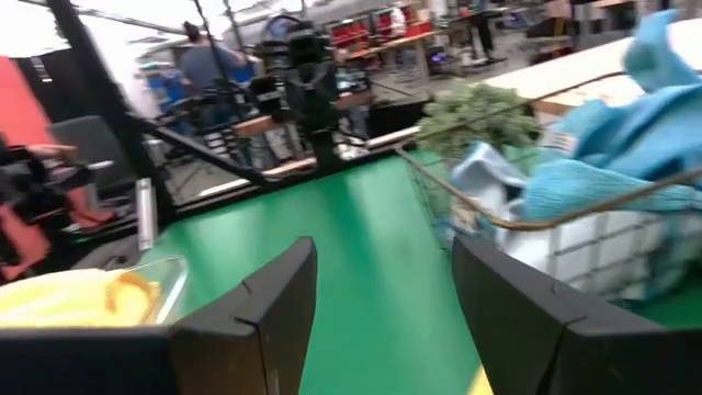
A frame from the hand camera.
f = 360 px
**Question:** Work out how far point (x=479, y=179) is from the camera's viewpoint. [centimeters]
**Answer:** 35.7

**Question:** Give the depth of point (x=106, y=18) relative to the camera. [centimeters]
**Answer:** 379.0

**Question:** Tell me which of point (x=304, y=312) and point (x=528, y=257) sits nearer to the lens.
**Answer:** point (x=304, y=312)

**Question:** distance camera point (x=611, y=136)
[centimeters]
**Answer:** 31.8

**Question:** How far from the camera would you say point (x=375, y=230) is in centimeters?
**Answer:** 48.3

